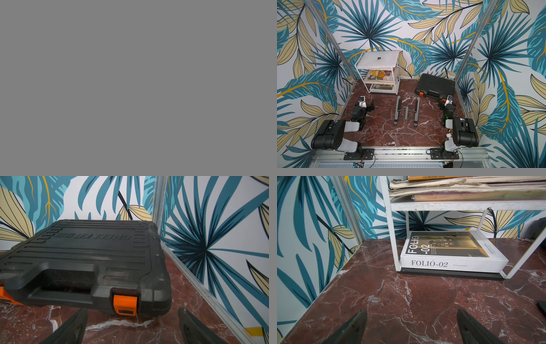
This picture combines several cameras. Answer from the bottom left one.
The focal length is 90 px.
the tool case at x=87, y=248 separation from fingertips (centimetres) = 17.5
